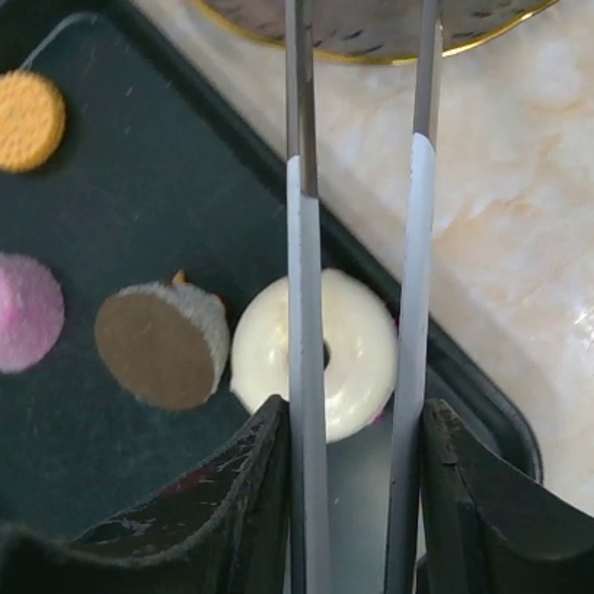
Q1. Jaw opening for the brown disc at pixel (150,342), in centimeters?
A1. 5.7

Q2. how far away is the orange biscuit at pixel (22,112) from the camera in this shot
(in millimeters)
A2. 305

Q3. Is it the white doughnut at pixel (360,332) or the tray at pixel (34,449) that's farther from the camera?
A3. tray

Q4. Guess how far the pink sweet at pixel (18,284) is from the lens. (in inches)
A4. 11.2

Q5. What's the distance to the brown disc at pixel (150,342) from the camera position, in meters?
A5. 0.255

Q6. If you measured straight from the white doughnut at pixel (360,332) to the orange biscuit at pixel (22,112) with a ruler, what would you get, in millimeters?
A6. 207

